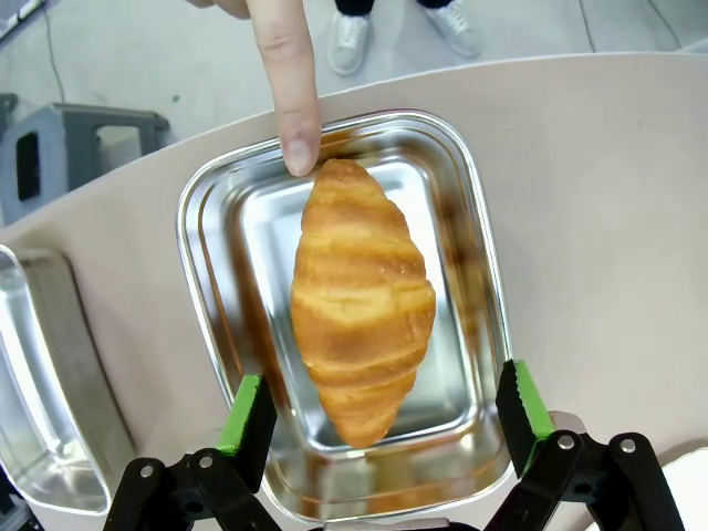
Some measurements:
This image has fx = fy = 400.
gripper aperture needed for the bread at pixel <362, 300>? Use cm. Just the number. 7
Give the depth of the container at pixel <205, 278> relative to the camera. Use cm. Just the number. 17
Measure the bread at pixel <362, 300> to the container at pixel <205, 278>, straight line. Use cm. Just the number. 7
